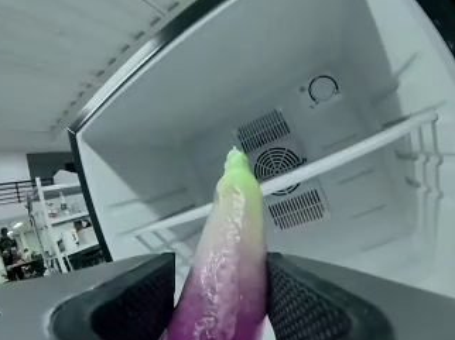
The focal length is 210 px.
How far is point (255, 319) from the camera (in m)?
0.081
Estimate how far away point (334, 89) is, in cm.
30.4
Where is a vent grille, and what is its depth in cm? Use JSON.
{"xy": [304, 208], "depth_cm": 32.9}
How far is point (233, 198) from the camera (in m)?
0.111
